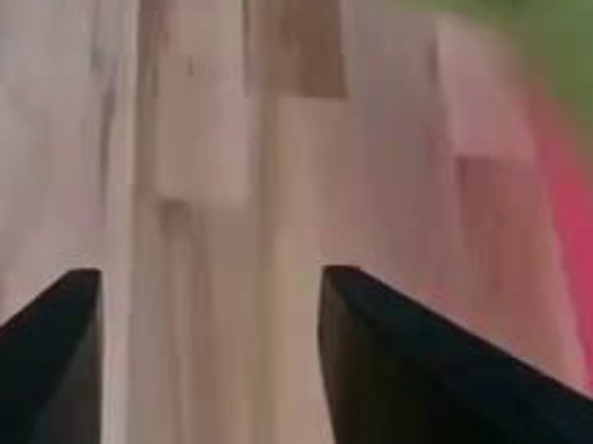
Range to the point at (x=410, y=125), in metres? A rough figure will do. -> 0.37 metres, roughly.
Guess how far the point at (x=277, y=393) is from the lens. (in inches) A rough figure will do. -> Roughly 12 inches from the viewpoint.
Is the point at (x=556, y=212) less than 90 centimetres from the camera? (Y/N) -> Y.
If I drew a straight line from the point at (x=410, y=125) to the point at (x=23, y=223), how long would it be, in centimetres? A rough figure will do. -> 16 centimetres
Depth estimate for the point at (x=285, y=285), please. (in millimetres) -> The point at (x=285, y=285) sits about 330 millimetres away.
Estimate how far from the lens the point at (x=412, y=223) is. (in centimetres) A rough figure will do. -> I'd estimate 36 centimetres.
